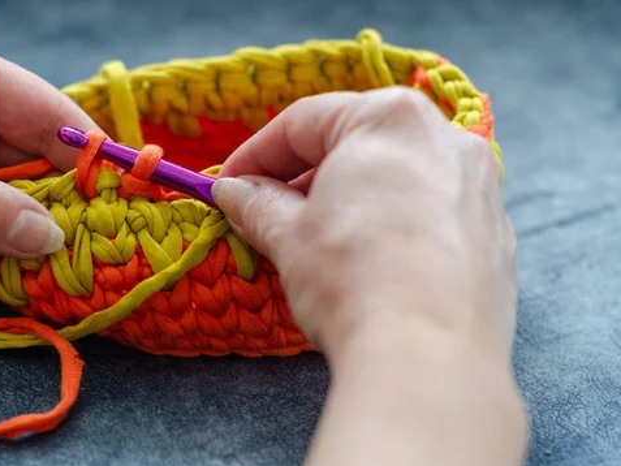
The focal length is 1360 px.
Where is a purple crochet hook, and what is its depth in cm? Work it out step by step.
Position in the image: (159, 173)
Edges: (59, 132), (215, 203)
Apparent size = √((215 − 59)² + (203 − 132)²) = 171 px
Actual size ≈ 5.3 cm
Distance from the camera = focal length × actual size / apparent size = 1360 × 5.3 / 171 = 42.2 cm
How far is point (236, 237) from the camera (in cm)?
41.1
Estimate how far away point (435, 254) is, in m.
0.342
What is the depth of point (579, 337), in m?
0.453
